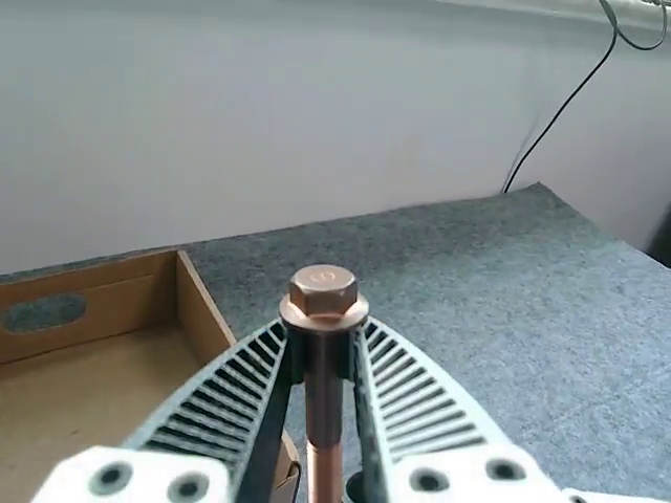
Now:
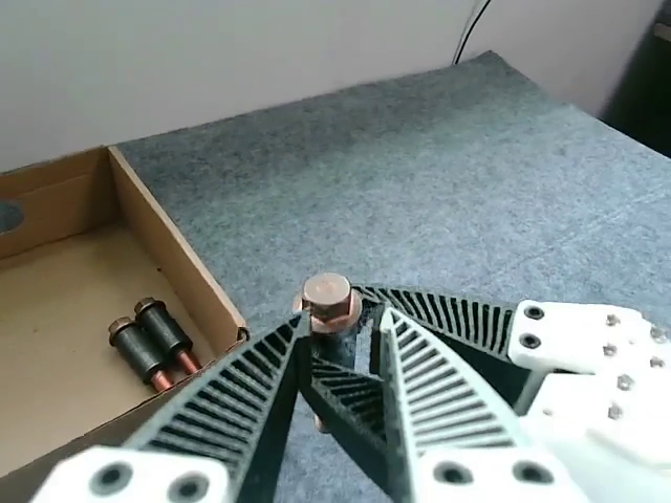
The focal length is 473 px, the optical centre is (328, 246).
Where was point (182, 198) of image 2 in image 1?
[236, 304]
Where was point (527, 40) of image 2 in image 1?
[575, 175]
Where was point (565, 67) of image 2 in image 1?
[612, 202]
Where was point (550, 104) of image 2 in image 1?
[603, 239]
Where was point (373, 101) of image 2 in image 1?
[425, 222]
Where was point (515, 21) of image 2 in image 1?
[564, 158]
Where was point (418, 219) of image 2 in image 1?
[473, 348]
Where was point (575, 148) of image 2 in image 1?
[632, 286]
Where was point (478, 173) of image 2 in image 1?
[533, 304]
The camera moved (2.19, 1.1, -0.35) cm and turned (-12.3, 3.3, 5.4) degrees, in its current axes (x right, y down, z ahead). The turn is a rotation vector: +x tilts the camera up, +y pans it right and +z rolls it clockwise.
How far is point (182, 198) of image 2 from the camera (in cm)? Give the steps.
In image 1: (236, 304)
Lens distortion: small
Corrected for the turn = (236, 304) rotated by (12.3, -3.3, -5.4) degrees = (209, 212)
Parallax in x = 209 - 182 = 27 px
Pixels from centre = 209 - 328 = -119 px
Depth = (focal length × move right - pixels from centre × move ahead) / parallax = (473 × 2.19 - (-119) × (-0.35)) / 27 = (1035.87 - 41.65) / 27 = 994.22 / 27 = 36.8 cm
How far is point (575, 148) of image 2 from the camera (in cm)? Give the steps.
In image 1: (632, 286)
Lens distortion: small
Corrected for the turn = (632, 286) rotated by (12.3, -3.3, -5.4) degrees = (596, 157)
Parallax in x = 596 - 575 = 21 px
Pixels from centre = 596 - 328 = 268 px
Depth = (focal length × move right - pixels from centre × move ahead) / parallax = (473 × 2.19 - 268 × (-0.35)) / 21 = (1035.87 - (-93.8)) / 21 = 1129.67 / 21 = 53.8 cm
